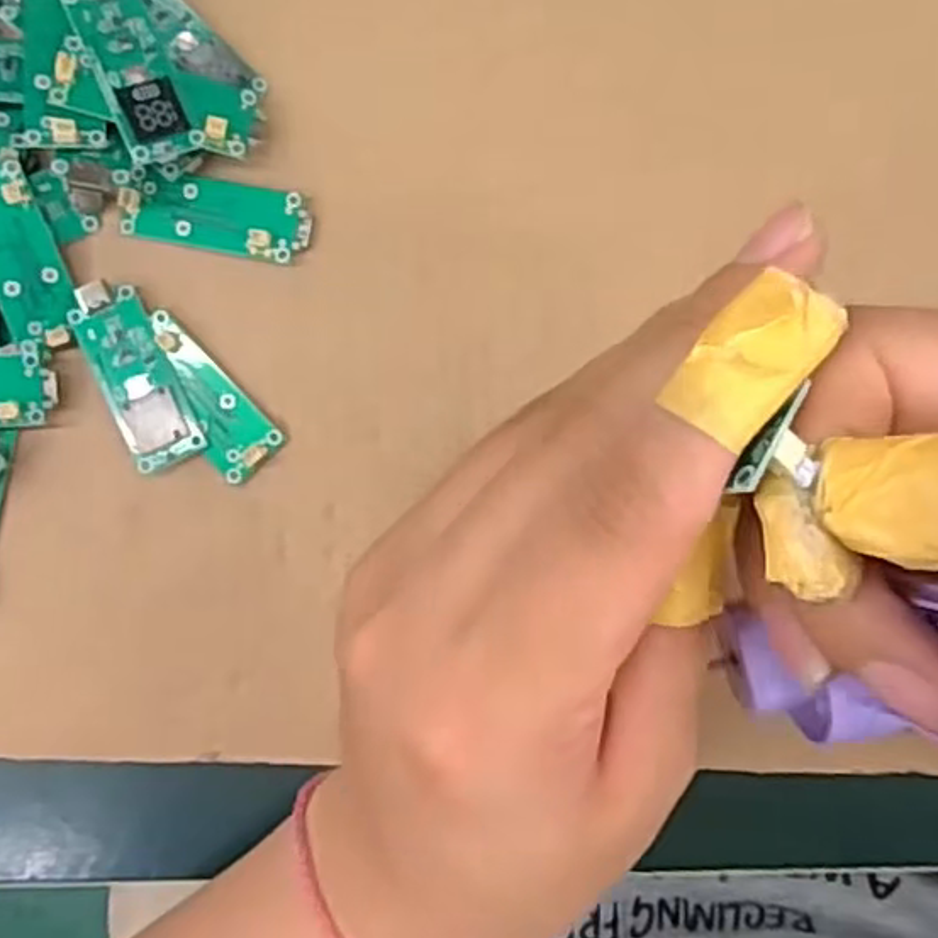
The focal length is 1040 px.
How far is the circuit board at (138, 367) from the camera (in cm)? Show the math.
Opposite edges: (93, 284), (174, 466)
True span: about 5.3 cm
Apparent span = sqrt((174 - 93)^2 + (466 - 284)^2) = 199 px
Depth = focal length * true span / apparent span = 1040 * 5.3 / 199 = 27.7 cm
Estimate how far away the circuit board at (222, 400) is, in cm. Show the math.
Opposite edges: (150, 314), (280, 451)
True span: about 5.0 cm
Apparent span = sqrt((280 - 150)^2 + (451 - 314)^2) = 189 px
Depth = focal length * true span / apparent span = 1040 * 5.0 / 189 = 27.5 cm
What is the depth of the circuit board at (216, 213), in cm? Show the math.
Opposite edges: (123, 196), (312, 234)
True span: about 5.1 cm
Apparent span = sqrt((312 - 123)^2 + (234 - 196)^2) = 193 px
Depth = focal length * true span / apparent span = 1040 * 5.1 / 193 = 27.5 cm
